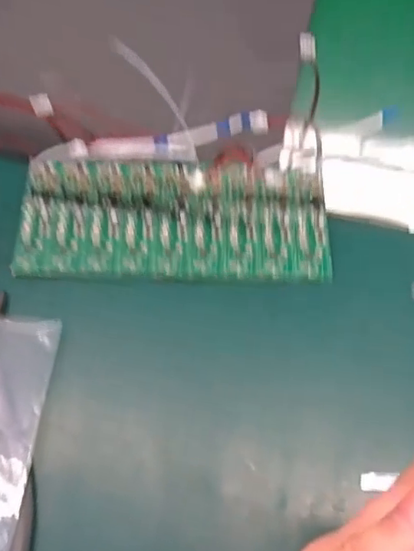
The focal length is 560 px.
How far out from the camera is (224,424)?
30.4 centimetres

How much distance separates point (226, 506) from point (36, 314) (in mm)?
151

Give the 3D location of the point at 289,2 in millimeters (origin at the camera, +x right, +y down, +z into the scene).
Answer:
(104, -346, 707)

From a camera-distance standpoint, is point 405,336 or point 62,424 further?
point 405,336

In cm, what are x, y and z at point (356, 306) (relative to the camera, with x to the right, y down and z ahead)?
(9.0, 1.8, 34.1)

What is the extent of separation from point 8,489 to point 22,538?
24mm

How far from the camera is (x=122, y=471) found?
290 millimetres

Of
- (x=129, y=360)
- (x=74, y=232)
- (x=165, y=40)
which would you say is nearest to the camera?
(x=129, y=360)

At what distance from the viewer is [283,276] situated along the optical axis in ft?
1.140

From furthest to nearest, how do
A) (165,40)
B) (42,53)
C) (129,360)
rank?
(165,40) → (42,53) → (129,360)

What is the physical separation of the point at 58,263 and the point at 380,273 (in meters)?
0.200

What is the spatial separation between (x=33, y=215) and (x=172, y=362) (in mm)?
134

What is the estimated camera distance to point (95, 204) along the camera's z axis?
0.363 m

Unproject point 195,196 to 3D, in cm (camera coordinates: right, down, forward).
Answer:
(-0.7, -5.1, 36.5)

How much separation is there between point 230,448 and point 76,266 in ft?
0.468

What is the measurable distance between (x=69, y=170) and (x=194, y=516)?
0.726 feet

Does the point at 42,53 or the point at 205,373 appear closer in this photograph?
the point at 205,373

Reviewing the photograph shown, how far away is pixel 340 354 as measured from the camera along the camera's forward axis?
0.328 meters

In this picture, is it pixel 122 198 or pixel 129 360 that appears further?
pixel 122 198

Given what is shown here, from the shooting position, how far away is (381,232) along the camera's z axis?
1.208 ft

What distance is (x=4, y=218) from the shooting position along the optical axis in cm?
36.2

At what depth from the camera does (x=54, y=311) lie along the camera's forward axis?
33.0 centimetres

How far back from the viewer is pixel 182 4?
65.4 cm
